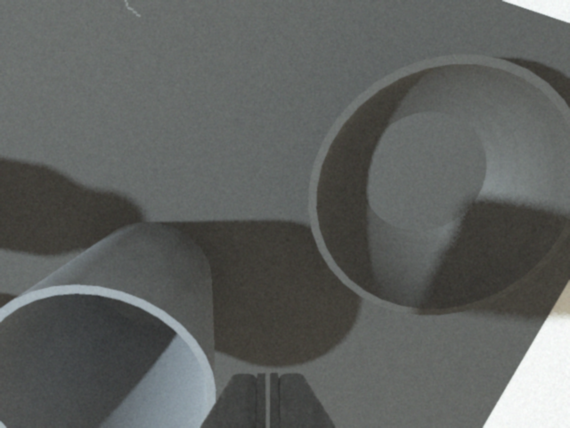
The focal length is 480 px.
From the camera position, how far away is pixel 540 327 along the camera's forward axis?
242 mm

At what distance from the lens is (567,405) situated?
10.43 inches

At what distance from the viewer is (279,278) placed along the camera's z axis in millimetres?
232

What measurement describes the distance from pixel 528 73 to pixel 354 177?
0.245 ft

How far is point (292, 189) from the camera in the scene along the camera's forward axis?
21.4 cm

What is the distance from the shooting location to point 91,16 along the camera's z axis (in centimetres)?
18.8

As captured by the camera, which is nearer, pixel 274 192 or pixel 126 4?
pixel 126 4

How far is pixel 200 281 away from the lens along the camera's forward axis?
0.195m

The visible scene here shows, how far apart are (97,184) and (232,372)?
11.7cm

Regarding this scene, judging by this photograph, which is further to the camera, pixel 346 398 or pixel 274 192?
pixel 346 398

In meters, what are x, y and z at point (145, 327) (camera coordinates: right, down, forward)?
(-0.068, 0.055, 0.235)

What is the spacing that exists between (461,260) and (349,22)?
110 mm

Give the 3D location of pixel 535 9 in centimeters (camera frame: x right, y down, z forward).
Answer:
(9.8, -8.0, 18.9)

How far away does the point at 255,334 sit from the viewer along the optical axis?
244 millimetres

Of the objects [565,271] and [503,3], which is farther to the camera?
[565,271]

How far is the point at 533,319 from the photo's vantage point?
0.789ft

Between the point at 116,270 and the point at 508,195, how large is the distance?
15.8 cm

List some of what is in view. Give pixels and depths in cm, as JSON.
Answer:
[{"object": "bowl", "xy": [443, 185], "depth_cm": 20.9}, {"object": "cup", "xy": [113, 340], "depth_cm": 22.2}]
